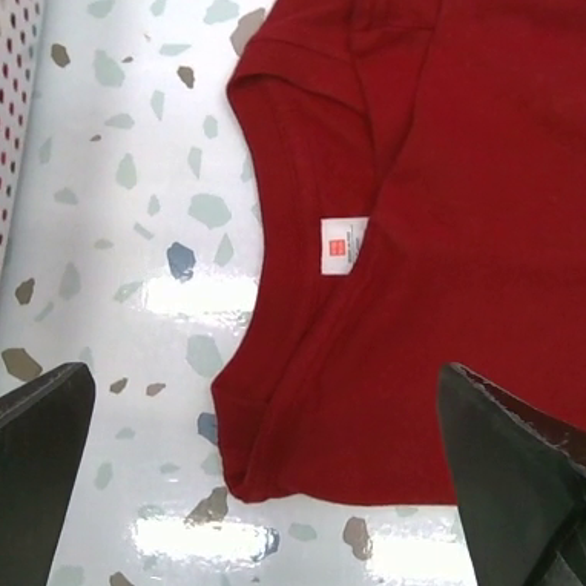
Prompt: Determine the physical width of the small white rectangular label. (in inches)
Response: 0.7 inches

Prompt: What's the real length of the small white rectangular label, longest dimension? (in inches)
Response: 1.0 inches

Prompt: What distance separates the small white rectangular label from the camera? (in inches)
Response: 10.4 inches

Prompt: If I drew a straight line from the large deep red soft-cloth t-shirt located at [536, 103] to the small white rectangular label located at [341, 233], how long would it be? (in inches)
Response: 4.1 inches

